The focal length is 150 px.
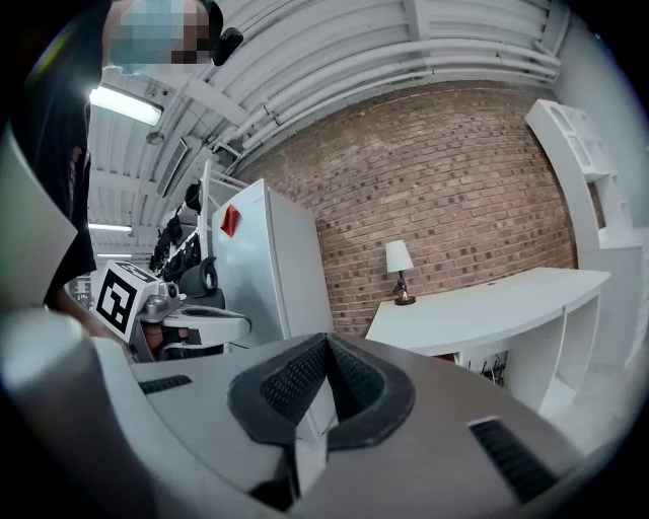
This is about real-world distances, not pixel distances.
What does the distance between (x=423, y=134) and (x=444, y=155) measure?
25.1 cm

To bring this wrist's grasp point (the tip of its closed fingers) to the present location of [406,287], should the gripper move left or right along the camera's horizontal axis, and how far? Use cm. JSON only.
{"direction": "right", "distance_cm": 50.2}

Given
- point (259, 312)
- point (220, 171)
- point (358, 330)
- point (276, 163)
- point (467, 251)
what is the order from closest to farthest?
point (259, 312) < point (467, 251) < point (358, 330) < point (276, 163) < point (220, 171)

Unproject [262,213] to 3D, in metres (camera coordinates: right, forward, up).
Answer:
(-0.306, 0.682, 0.207)

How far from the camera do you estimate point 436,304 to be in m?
0.711

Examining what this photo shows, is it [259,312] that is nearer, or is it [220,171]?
[259,312]

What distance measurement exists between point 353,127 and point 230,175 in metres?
1.714

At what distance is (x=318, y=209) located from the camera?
4.161 feet

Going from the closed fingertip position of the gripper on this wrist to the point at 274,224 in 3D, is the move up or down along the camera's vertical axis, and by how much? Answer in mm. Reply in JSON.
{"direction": "up", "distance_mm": 214}

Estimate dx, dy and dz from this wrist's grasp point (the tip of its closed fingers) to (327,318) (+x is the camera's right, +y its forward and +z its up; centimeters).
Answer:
(1.0, 94.1, -38.9)

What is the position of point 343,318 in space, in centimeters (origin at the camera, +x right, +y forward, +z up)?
(13.2, 116.3, -49.2)

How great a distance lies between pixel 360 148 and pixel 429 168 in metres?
0.578

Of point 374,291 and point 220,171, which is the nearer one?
point 374,291

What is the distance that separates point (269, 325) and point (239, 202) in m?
0.666

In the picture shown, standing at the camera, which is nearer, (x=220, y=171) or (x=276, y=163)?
(x=276, y=163)

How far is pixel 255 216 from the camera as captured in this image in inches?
27.49

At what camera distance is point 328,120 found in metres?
1.250

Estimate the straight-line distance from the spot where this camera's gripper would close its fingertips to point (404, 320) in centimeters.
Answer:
68.3

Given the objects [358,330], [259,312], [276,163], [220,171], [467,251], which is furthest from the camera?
[220,171]

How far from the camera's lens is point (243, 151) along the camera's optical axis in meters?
1.478

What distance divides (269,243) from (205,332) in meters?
0.564

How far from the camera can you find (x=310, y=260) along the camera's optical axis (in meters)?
1.009

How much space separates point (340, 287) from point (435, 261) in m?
0.713

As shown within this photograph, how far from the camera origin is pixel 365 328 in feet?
3.563

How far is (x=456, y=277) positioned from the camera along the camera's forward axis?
2.746 ft

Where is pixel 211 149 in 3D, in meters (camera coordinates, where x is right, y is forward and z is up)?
(-1.391, 1.365, 1.299)

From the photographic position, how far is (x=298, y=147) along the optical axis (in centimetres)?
138.3
